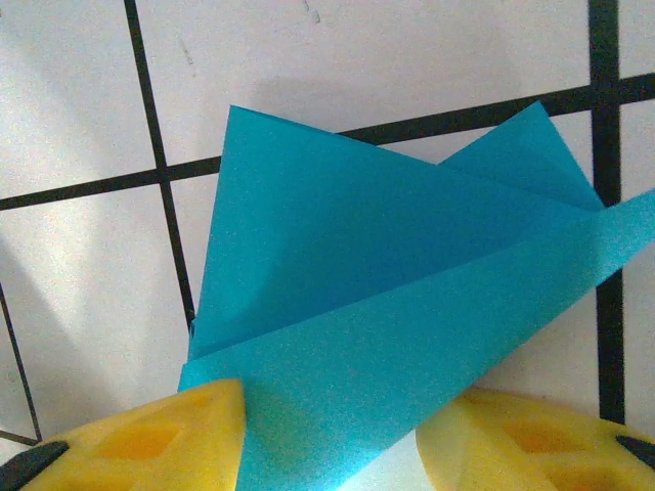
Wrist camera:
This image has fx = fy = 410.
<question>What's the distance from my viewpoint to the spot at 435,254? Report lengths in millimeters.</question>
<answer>73</answer>
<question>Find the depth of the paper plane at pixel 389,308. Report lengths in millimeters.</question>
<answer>73</answer>
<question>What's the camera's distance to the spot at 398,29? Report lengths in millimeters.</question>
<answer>76</answer>
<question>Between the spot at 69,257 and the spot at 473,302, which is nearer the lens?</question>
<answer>spot at 473,302</answer>
